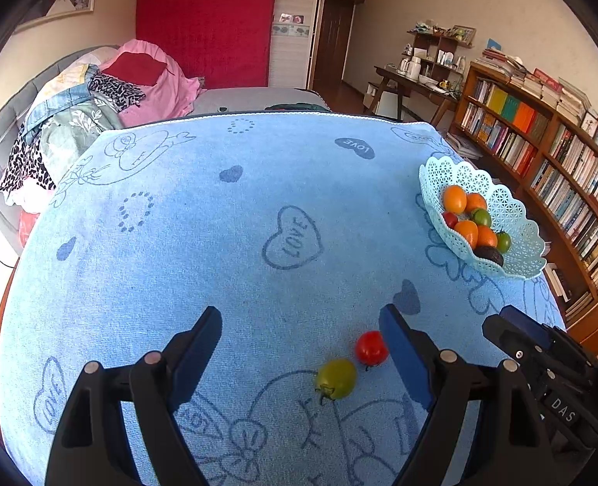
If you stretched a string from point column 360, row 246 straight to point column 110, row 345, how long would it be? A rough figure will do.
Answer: 25 cm
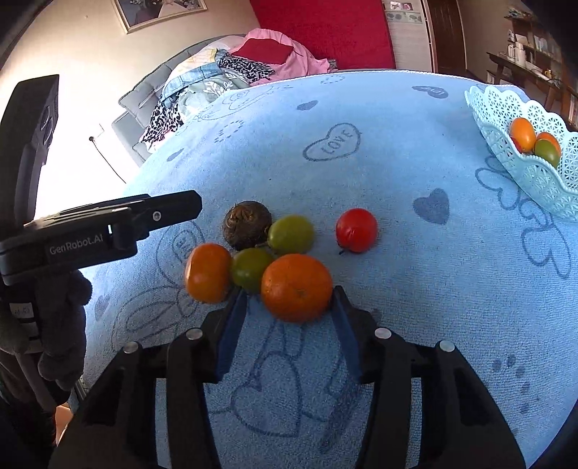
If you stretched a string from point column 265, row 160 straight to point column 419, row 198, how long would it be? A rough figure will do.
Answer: 16 cm
